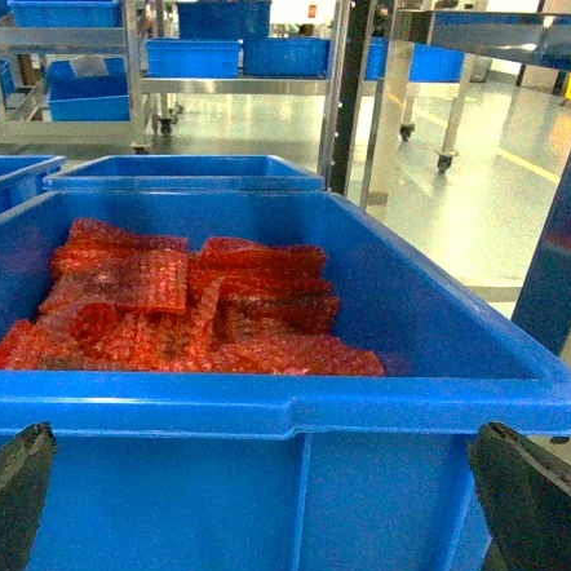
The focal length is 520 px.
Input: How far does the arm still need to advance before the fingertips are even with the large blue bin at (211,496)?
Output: 0.072 m or so.
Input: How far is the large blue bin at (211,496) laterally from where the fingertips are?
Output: About 0.010 m to the left.
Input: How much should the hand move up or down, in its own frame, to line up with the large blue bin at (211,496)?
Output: Nudge it 0.100 m down.
